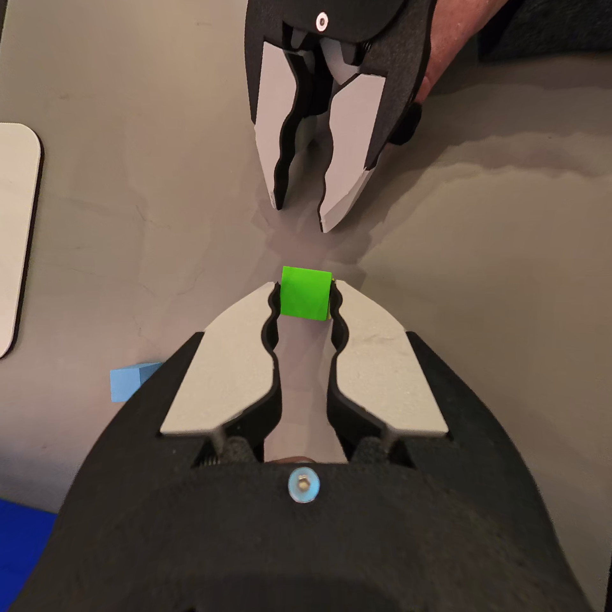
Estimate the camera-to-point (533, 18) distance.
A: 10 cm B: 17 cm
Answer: B
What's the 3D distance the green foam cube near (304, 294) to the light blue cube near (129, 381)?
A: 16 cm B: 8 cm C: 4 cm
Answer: A
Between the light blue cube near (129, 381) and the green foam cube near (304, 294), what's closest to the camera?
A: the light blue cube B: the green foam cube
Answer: B
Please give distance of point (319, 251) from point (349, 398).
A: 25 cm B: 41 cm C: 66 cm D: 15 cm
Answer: D
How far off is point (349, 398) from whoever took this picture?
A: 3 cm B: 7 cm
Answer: B
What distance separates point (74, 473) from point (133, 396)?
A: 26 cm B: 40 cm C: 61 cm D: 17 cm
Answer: A
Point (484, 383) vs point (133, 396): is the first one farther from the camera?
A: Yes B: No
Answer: A
